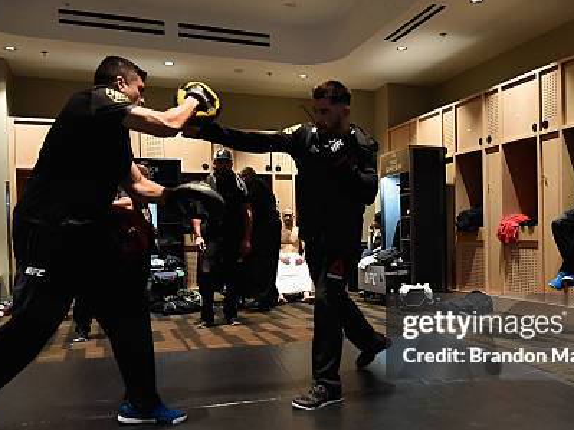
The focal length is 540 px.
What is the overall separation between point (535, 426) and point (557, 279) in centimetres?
297

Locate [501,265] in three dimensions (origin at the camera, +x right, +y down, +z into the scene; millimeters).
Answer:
(2376, 558, 5874)

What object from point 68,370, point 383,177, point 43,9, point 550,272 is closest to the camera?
point 68,370

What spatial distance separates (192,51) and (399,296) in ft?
12.5

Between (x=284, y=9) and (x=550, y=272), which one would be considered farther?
(x=284, y=9)

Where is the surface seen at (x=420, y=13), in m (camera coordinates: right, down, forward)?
(1.38, -2.07, 5.62)

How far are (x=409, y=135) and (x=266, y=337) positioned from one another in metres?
4.62

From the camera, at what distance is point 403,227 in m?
6.71

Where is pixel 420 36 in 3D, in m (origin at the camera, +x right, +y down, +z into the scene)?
(1.55, -2.05, 6.27)

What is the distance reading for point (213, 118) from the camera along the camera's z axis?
223 centimetres

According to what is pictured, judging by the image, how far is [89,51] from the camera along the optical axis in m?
6.54

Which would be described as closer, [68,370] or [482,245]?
[68,370]

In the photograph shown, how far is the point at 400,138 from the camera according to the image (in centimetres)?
804

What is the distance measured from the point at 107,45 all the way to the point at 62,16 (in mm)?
523

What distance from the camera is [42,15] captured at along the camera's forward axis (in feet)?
20.0

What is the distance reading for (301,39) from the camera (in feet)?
23.3

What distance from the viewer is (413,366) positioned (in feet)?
9.33

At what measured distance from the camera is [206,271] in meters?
4.83

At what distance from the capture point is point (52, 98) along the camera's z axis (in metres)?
7.81

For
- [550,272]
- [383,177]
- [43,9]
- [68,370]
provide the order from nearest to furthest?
[68,370], [550,272], [43,9], [383,177]

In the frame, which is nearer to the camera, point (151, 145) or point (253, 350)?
point (253, 350)

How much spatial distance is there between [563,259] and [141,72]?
418 centimetres

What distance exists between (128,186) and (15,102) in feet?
20.7
